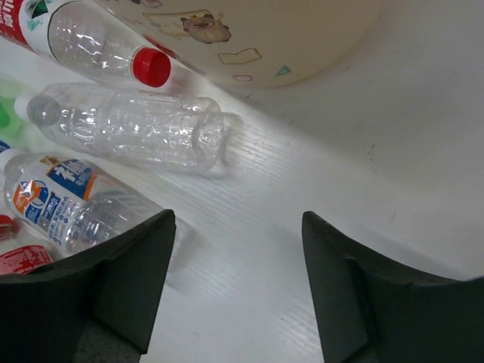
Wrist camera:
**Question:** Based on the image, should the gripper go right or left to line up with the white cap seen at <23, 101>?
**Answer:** left

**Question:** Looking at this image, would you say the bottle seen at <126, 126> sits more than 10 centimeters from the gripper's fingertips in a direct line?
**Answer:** yes

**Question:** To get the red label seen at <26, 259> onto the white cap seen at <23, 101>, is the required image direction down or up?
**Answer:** up

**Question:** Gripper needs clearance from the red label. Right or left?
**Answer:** right

